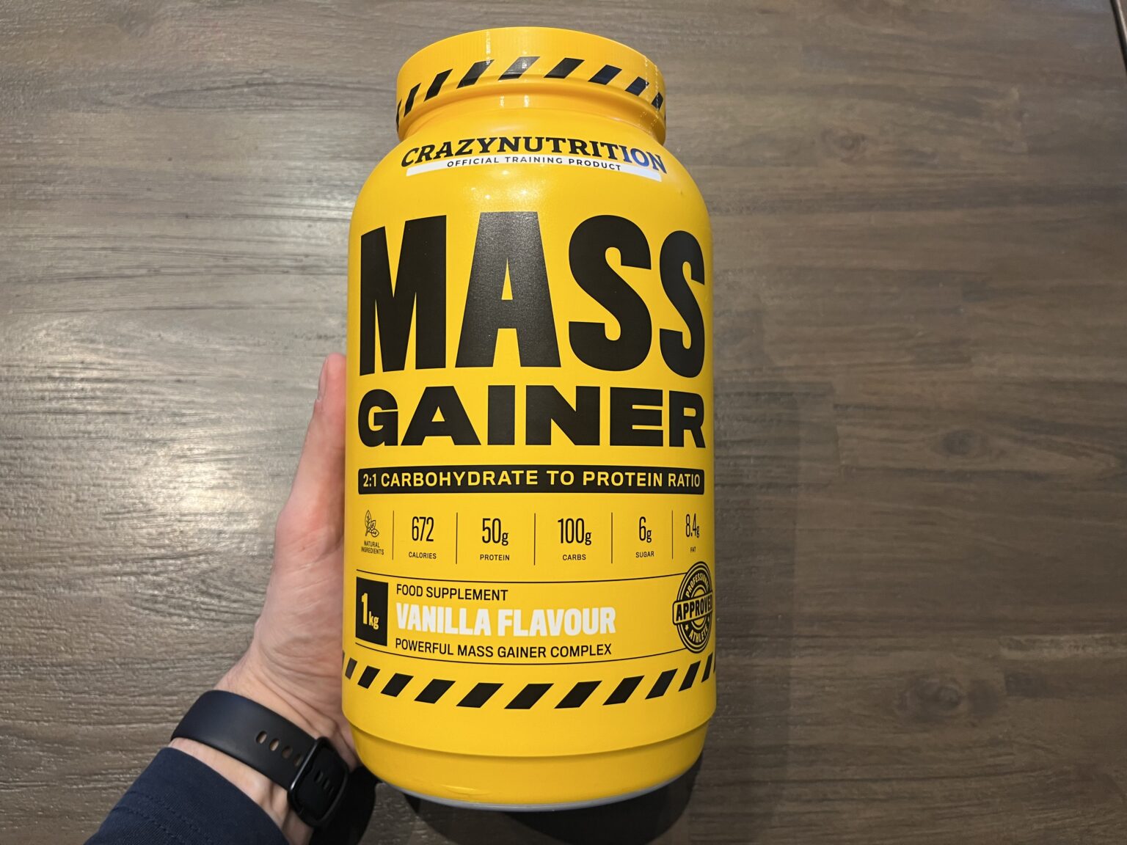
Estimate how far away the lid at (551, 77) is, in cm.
31.3
